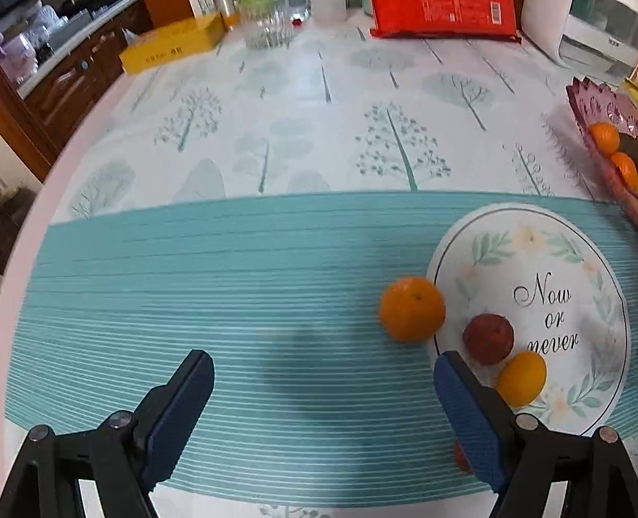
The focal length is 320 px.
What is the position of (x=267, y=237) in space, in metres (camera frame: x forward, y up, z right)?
(0.242, 0.016, -0.040)

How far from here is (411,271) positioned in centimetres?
21.9

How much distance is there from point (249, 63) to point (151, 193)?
0.25m

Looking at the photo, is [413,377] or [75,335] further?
[75,335]

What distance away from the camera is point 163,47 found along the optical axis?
41.8cm

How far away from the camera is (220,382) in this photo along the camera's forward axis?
0.630 ft

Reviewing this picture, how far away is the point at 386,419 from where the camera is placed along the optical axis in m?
0.17

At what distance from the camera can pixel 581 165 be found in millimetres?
262

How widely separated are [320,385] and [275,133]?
0.24 metres

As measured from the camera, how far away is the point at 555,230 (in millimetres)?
225

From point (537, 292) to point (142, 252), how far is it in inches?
12.74

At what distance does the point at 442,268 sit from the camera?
8.58 inches

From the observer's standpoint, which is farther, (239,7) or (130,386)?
(239,7)

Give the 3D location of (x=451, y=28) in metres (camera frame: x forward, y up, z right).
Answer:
(0.379, 0.369, 0.209)

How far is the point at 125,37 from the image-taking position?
118.6 cm

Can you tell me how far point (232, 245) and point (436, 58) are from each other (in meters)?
0.38

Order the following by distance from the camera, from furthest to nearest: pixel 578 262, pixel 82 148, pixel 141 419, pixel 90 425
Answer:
1. pixel 82 148
2. pixel 578 262
3. pixel 90 425
4. pixel 141 419

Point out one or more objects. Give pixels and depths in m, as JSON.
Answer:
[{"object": "red fruit", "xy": [489, 336], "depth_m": 0.167}, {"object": "small orange fruit", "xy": [521, 379], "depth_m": 0.151}, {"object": "plate", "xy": [583, 250], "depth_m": 0.213}]
